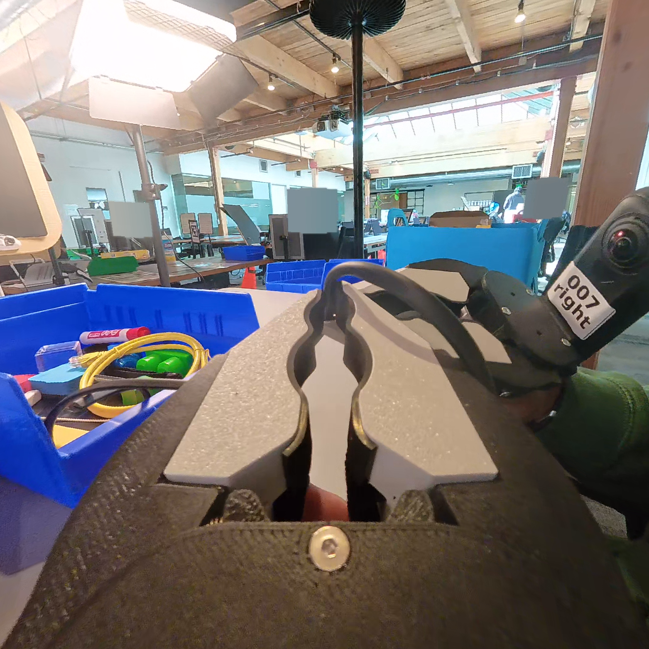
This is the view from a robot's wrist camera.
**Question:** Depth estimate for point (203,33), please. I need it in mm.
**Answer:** 511 millimetres.

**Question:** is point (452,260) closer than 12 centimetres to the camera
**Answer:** nope

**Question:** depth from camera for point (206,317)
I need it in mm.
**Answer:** 385 millimetres or so.

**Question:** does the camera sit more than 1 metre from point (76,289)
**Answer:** nope

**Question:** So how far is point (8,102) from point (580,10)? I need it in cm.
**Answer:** About 660.0 centimetres, straight-line.

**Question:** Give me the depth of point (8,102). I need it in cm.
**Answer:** I'd estimate 393.2 centimetres.

